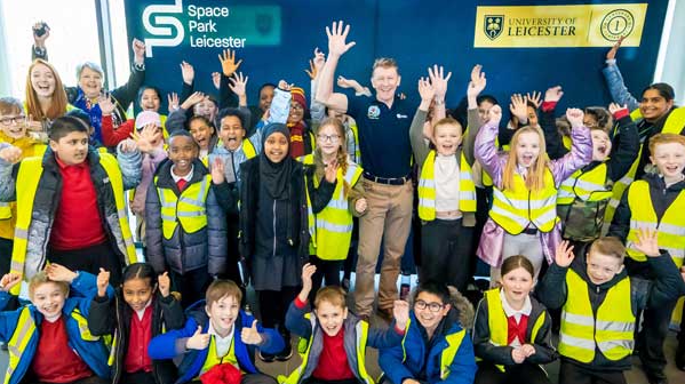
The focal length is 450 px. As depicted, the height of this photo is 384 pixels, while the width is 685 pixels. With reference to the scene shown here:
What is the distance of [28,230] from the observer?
226cm

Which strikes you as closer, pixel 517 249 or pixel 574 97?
pixel 517 249

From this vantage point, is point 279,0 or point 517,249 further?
point 279,0

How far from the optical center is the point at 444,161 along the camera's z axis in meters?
2.96

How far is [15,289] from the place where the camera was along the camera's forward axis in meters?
2.11

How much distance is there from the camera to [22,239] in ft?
7.46

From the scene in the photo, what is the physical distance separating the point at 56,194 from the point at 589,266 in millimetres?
2805

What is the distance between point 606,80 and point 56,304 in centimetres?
416

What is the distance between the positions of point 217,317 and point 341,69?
2.39 meters

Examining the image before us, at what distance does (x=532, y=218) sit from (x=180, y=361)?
7.11 feet

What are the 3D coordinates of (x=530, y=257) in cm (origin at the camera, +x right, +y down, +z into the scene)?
(114, 40, 282)

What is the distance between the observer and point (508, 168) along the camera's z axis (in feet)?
9.12

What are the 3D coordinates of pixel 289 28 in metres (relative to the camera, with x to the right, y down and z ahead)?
(-0.44, -1.36, 3.73)

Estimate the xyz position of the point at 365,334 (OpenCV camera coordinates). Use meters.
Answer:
(0.11, 0.74, 2.33)

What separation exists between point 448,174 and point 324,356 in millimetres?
1386

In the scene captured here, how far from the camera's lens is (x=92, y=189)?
2382 millimetres

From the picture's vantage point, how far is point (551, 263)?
2.48 meters

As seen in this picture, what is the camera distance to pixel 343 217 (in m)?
2.88

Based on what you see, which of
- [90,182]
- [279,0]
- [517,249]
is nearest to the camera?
[90,182]

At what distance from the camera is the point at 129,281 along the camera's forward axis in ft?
7.27

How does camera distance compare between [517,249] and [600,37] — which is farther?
[600,37]

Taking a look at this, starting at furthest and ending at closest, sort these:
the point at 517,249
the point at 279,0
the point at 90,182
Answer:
the point at 279,0 > the point at 517,249 > the point at 90,182

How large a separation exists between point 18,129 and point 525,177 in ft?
9.77
